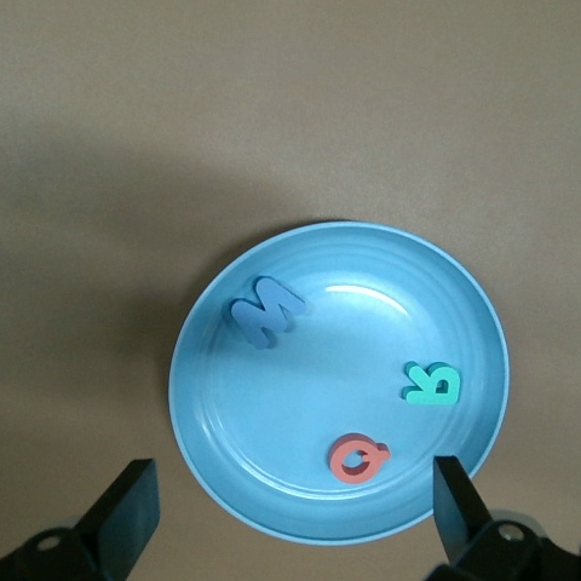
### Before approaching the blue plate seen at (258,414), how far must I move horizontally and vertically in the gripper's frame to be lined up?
The sideways and vertical offset from the gripper's axis to the blue plate seen at (258,414) is 30 millimetres to the left and 29 millimetres down.

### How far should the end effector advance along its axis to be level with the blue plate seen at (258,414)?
The along-axis distance from the fingertips to the blue plate works out to 121 millimetres.

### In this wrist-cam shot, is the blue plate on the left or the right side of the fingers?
Aligning the TCP with the blue plate requires a shift to the left.

